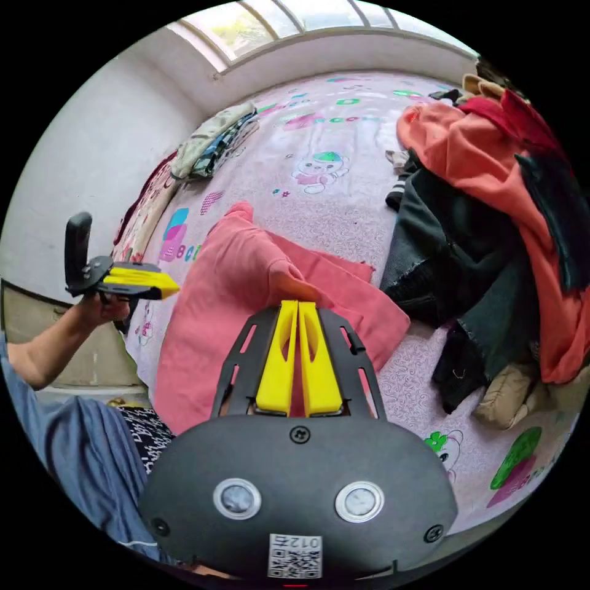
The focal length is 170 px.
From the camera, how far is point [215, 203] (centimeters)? 46 cm.
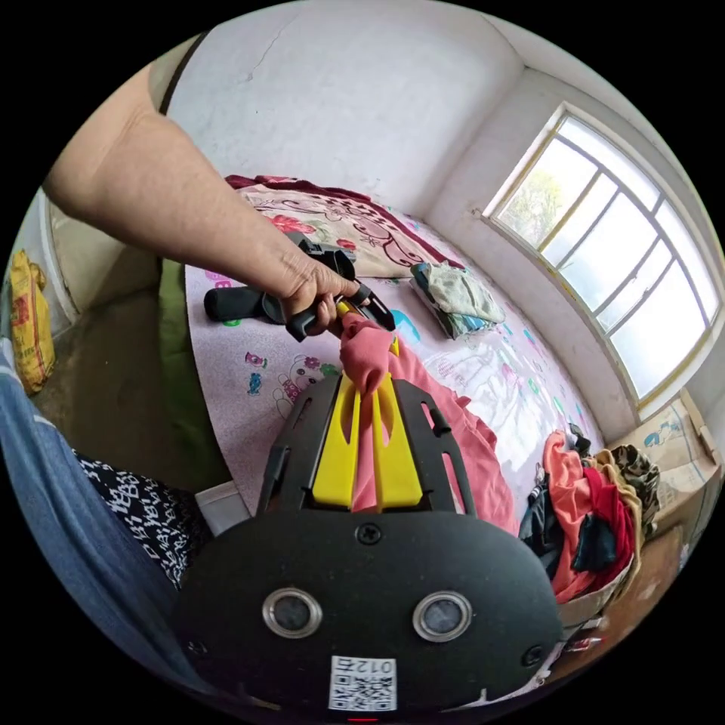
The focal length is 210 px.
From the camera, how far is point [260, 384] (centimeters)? 40 cm.
